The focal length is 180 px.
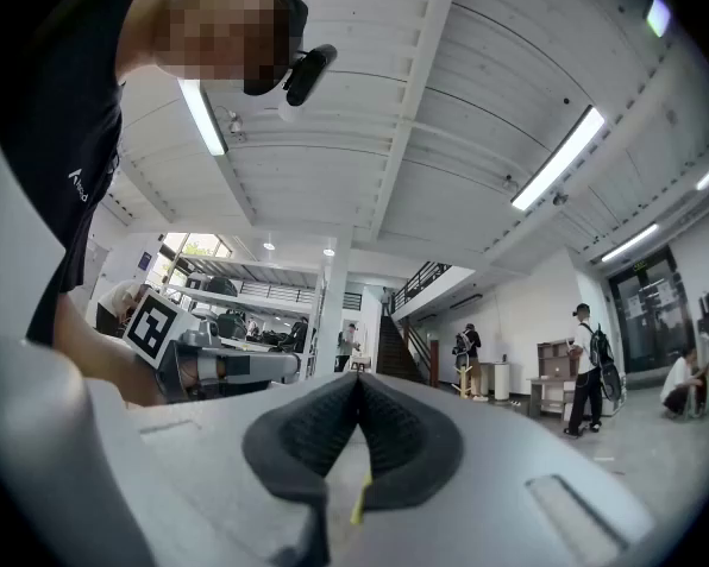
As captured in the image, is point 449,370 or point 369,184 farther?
point 449,370

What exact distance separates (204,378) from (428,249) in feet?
10.327

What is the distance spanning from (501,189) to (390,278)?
6498 millimetres

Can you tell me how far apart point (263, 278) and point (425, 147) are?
2.561 meters

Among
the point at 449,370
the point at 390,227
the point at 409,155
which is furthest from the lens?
the point at 449,370

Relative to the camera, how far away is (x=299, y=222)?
2.814 meters

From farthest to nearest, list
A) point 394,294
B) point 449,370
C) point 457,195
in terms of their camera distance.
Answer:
point 394,294 > point 449,370 > point 457,195

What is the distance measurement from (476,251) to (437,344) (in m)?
2.593

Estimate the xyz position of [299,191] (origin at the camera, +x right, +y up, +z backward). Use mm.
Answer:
(-775, 1274, -2297)

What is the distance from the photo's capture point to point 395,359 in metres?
5.073

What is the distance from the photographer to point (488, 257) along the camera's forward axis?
110.21 inches

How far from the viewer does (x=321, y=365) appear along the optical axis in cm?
208.5

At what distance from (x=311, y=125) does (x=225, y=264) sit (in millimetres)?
1905

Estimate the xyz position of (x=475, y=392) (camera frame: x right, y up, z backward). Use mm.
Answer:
(2736, -2509, -3252)

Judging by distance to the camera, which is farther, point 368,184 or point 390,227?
point 390,227

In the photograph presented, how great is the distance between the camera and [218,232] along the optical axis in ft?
9.196

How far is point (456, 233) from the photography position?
262.8 cm

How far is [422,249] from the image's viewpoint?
2863 mm

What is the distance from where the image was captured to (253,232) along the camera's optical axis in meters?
2.808

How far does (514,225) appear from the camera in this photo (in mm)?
2137

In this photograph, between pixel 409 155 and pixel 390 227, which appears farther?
pixel 390 227

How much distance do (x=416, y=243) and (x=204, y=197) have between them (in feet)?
12.286

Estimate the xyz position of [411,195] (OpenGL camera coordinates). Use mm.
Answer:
(727, 1144, -2131)
